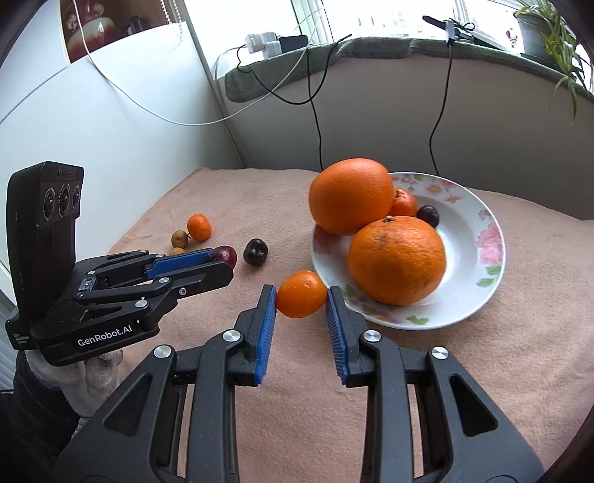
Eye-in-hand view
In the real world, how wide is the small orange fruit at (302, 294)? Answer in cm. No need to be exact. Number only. 3
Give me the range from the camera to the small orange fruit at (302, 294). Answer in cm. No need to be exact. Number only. 11
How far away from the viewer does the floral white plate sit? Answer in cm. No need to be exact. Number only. 17
